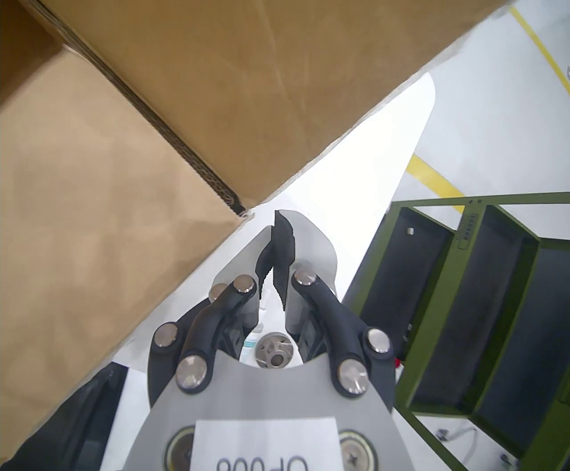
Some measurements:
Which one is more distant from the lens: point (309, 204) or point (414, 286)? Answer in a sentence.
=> Point (414, 286) is deeper.
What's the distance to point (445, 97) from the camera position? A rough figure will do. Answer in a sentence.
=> I'd say 106 centimeters.
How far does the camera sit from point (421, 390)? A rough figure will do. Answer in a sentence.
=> I'd estimate 59 centimeters.
